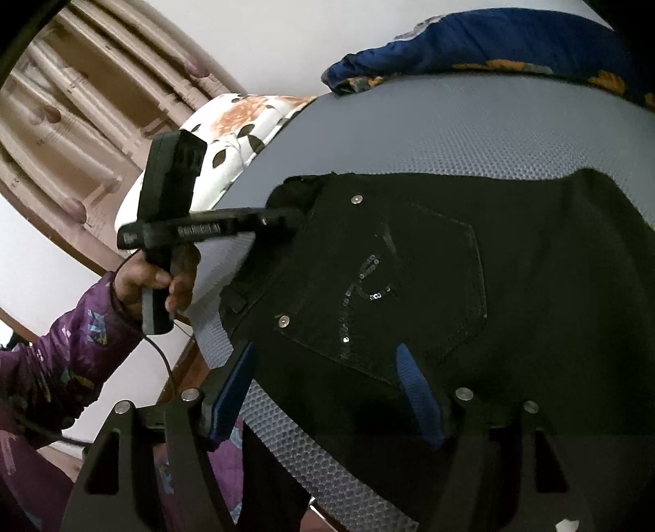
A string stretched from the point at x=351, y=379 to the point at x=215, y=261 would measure 0.288 m.
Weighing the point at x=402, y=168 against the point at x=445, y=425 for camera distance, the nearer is the point at x=445, y=425.
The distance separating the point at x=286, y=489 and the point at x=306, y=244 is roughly 0.201 m.
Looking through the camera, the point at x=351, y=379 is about 0.147 m away.
